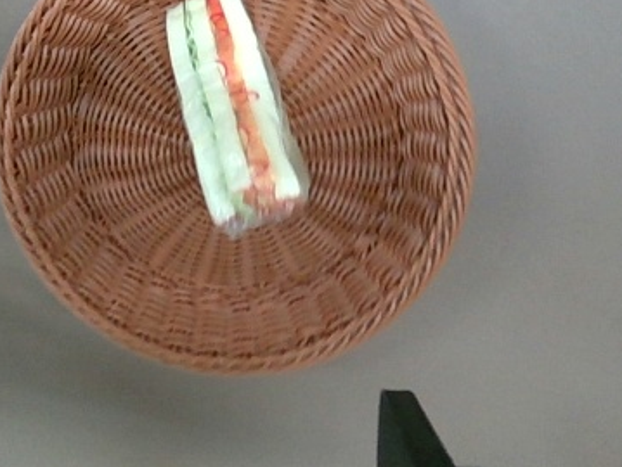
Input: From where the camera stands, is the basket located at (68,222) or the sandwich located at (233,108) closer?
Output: sandwich
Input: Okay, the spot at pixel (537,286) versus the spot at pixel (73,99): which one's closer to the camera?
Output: spot at pixel (73,99)
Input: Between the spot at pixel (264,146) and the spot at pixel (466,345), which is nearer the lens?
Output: spot at pixel (264,146)
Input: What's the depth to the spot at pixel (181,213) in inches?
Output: 17.9
